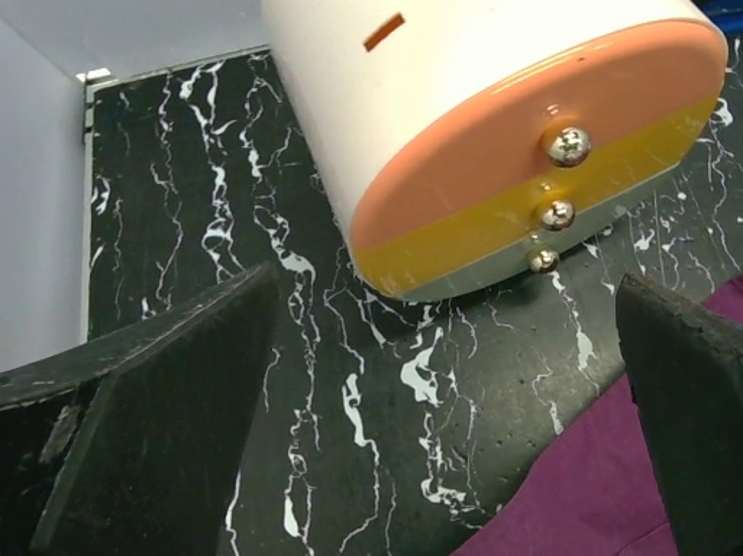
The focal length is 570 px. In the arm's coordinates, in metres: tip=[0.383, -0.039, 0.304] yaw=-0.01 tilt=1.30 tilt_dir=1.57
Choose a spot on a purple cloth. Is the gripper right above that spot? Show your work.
Purple cloth: pixel (588, 501)
Spot straight below the gripper: (467, 404)
Error right in the image ≈ 0.070 m
Error up in the image ≈ -0.060 m
Image right, in the arm's axes = (cos(yaw), sin(yaw)) = (cos(-0.01), sin(-0.01)) = (1.000, -0.010)
Image up, in the arm's axes = (-sin(yaw), cos(yaw)) = (0.010, 1.000)
Move = error right × image right + error up × image up = 0.070 × (1.000, -0.010) + (-0.060) × (0.010, 1.000) = (0.069, -0.061) m
Goal = tip + move = (0.383, -0.039) + (0.069, -0.061) = (0.452, -0.100) m
Distance to move = √(0.069² + (-0.061)²) = 0.092 m
Lined up (within 0.02 m)? 0.092 ≥ 0.02, so no
